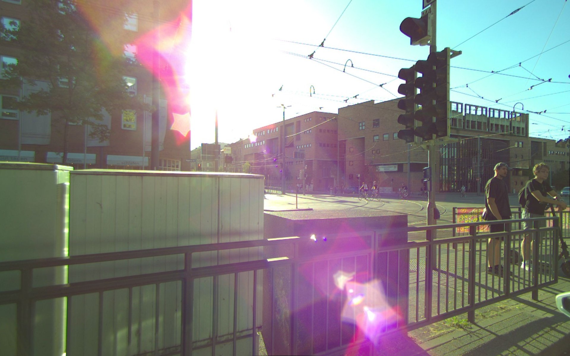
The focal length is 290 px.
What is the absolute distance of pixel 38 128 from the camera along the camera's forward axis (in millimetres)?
18701

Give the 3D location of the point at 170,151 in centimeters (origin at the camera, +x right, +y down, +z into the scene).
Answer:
(-1069, -254, 2685)

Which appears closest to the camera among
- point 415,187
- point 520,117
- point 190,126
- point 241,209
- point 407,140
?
point 407,140

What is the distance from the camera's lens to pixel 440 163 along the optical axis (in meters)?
65.2

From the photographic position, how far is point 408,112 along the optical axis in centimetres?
517

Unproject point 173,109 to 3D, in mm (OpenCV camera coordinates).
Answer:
(-10464, -6250, 26951)

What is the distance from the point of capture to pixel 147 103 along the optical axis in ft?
43.5

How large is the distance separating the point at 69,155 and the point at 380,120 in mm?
59992

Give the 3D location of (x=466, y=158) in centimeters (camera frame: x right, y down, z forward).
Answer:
(4005, -459, 6511)

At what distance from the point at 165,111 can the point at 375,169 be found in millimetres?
46921

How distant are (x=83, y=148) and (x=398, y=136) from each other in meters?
26.0

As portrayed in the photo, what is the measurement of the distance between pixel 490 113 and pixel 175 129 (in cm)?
7622

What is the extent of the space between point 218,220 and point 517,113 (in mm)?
91460

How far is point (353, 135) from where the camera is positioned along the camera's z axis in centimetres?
7334

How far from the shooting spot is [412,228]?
33.4ft

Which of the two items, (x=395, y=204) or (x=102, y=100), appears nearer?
(x=102, y=100)

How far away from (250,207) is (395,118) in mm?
14144

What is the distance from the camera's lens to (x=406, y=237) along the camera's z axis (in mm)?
8593

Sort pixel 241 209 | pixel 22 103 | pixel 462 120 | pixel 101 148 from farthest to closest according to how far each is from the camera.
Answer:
pixel 462 120 → pixel 101 148 → pixel 241 209 → pixel 22 103

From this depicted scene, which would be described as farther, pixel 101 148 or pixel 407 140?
pixel 101 148

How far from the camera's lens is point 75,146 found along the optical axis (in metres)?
23.3

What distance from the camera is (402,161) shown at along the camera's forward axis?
6352 centimetres

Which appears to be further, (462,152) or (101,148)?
(462,152)
